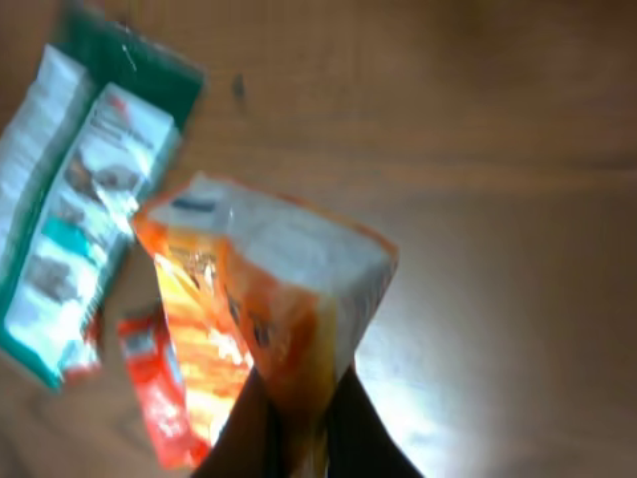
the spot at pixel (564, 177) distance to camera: 28 centimeters.
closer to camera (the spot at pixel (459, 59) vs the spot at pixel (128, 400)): The spot at pixel (459, 59).
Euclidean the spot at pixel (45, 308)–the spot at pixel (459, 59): 37 centimeters.
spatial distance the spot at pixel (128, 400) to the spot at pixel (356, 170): 30 centimeters.
